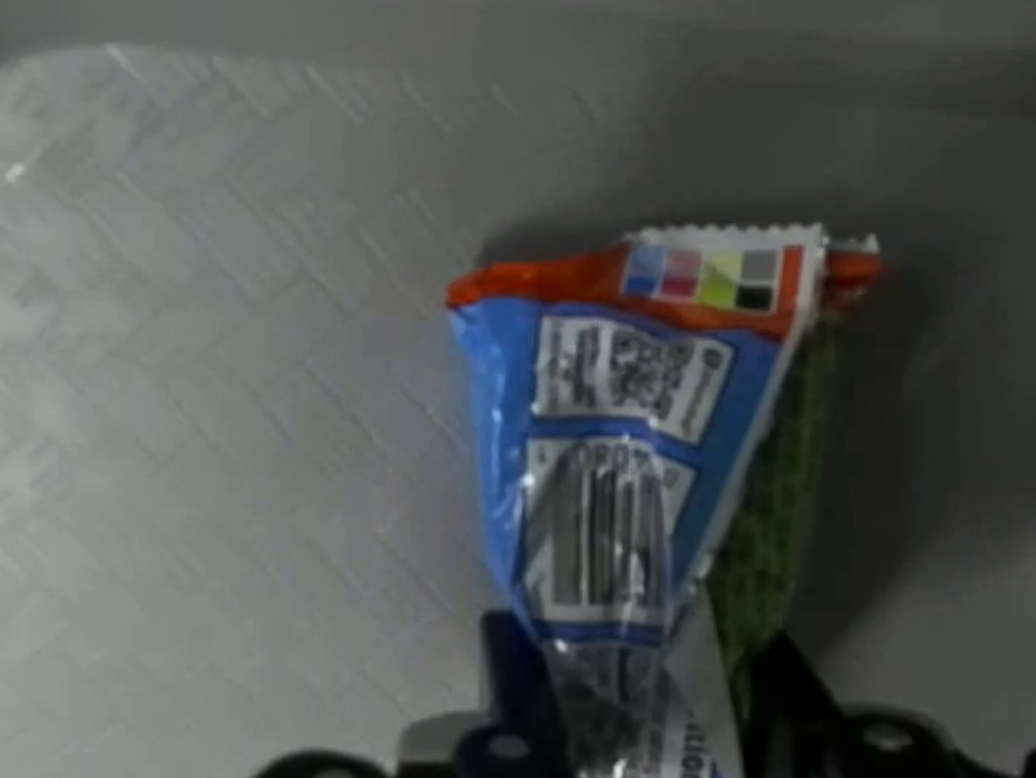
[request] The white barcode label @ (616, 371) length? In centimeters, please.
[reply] 2.2 cm
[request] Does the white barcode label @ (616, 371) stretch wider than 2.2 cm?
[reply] no
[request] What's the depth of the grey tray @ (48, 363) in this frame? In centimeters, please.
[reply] 16.2 cm
